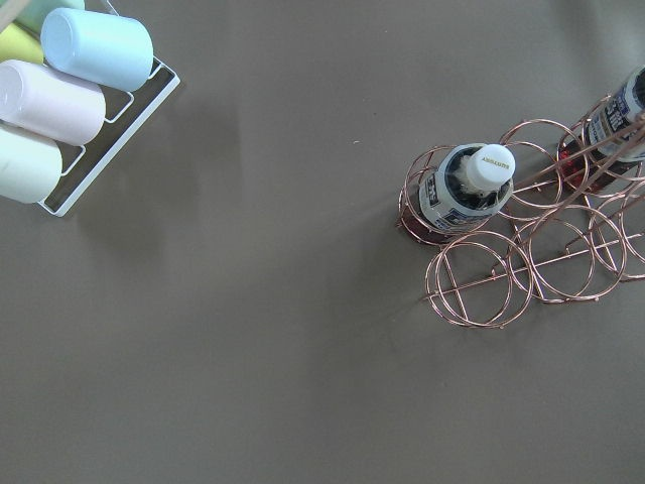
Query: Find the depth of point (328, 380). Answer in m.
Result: roughly 0.517 metres
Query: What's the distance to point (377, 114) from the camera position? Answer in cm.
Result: roughly 56.8 centimetres
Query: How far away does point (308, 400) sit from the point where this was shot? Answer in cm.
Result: roughly 51.4 centimetres
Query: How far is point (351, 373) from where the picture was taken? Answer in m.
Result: roughly 0.517 metres
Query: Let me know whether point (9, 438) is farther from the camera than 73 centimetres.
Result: no
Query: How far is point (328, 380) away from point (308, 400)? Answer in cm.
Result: roughly 3.0 centimetres
